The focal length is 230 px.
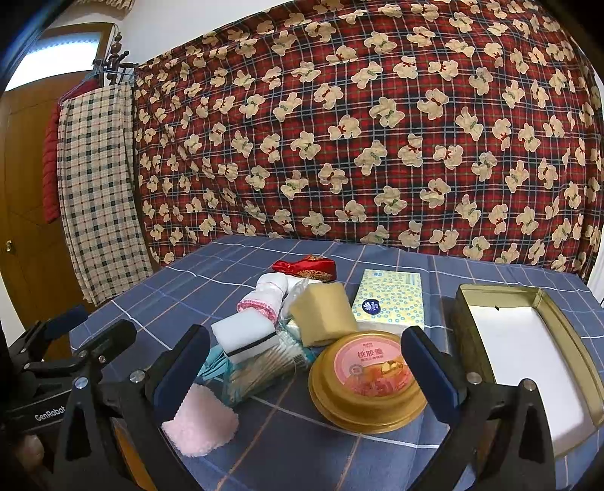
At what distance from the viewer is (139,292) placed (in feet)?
1.366

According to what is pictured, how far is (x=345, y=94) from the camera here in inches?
16.57

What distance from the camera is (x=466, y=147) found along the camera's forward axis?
37.7 centimetres

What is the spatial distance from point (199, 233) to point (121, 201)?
0.418 metres

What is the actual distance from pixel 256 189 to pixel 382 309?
0.488 meters

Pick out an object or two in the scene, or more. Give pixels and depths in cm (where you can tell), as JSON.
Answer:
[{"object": "red embroidered pouch", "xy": [306, 266], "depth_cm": 38.7}, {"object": "yellow sponge", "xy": [323, 314], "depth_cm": 22.7}, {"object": "open gold rectangular tin", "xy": [529, 355]}, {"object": "round gold tin", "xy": [368, 382], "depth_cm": 17.3}, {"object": "patterned tissue pack", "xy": [391, 298], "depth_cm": 27.8}]

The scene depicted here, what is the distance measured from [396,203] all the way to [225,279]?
415 millimetres

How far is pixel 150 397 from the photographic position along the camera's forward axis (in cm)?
5.4

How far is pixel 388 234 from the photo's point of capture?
0.549 metres

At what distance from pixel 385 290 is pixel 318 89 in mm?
474

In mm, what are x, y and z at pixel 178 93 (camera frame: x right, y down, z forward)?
(-436, -574, 558)

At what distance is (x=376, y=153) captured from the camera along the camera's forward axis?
460 millimetres

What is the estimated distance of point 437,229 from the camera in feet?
1.627

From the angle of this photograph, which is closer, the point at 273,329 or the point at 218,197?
the point at 273,329

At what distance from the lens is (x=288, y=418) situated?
191 mm

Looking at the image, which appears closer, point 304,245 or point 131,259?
point 304,245

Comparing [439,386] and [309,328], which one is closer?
[439,386]

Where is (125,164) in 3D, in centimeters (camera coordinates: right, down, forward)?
(-76.4, -40.8, 70.8)
